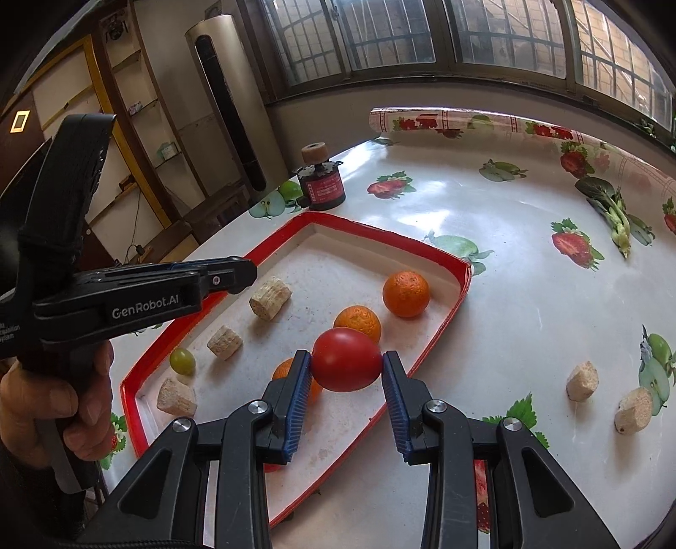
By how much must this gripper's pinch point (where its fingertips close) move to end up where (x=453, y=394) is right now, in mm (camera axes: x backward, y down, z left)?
(-26, 34, -72)

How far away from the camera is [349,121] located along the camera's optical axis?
137.8 centimetres

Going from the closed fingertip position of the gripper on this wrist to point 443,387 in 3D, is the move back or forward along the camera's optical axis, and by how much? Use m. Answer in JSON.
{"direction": "forward", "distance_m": 0.032}

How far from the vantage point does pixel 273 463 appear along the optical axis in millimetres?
66

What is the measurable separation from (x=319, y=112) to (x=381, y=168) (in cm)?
145.0

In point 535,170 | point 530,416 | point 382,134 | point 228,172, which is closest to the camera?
point 530,416

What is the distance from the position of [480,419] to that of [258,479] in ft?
0.477

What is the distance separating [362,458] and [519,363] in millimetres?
129

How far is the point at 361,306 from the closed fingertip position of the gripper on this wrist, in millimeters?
64

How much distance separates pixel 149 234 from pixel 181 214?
310 millimetres

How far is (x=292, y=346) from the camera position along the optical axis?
21.0 centimetres

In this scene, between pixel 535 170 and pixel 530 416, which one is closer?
pixel 530 416

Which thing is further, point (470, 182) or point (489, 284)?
point (470, 182)

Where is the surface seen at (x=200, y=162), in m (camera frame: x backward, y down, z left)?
(-1.607, -0.993, 1.113)

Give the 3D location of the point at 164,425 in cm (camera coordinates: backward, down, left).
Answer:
(-17.6, 12.7, 17.0)

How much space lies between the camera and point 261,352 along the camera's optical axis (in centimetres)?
21.2

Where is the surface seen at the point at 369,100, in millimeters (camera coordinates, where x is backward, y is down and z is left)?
(-1185, -1080, -139)

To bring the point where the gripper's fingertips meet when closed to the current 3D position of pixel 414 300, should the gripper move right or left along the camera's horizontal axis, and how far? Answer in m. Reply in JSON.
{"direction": "right", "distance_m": 0.049}

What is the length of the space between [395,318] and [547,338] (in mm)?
130

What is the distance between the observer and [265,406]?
0.256ft

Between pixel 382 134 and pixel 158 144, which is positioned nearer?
pixel 382 134

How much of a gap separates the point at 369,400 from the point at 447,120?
17.66 inches

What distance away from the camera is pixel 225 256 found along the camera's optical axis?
0.323 m

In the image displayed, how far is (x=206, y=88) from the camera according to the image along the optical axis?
1185 mm

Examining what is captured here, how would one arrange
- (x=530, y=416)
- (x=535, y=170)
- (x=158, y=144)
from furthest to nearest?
1. (x=158, y=144)
2. (x=535, y=170)
3. (x=530, y=416)

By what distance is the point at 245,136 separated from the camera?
148.5cm

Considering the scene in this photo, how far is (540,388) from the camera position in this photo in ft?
0.447
